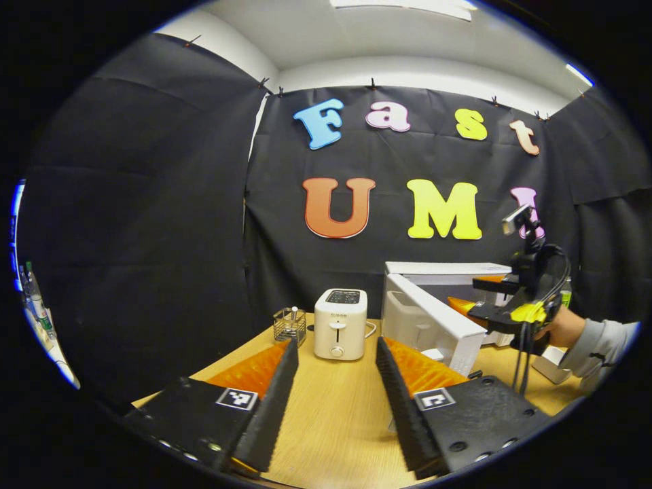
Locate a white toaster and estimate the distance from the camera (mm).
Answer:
(339, 323), 416 mm

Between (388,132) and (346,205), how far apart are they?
1.525 ft

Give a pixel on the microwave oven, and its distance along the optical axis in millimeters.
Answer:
(447, 276), 407 millimeters

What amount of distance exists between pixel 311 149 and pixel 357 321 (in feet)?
2.79

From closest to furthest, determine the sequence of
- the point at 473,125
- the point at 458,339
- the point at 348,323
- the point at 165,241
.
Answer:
the point at 458,339, the point at 348,323, the point at 165,241, the point at 473,125

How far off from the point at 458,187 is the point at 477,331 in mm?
879

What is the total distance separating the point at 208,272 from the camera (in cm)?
71.5

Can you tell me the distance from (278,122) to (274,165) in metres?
0.30

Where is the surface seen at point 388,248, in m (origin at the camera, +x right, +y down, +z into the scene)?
(0.245, 0.016, 0.823)

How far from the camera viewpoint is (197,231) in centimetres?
68.3

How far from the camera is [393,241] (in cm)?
82.3

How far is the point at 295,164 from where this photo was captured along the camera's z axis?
0.91m

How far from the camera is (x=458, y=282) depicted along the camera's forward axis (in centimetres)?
40.3

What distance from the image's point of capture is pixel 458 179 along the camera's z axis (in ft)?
2.59

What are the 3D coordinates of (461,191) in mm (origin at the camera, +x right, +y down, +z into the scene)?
(579, -263, 782)

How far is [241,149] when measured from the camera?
819 millimetres

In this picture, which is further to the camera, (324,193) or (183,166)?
(324,193)

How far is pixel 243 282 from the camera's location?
0.84 metres

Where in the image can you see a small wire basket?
(289, 326)

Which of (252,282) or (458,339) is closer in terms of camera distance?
(458,339)
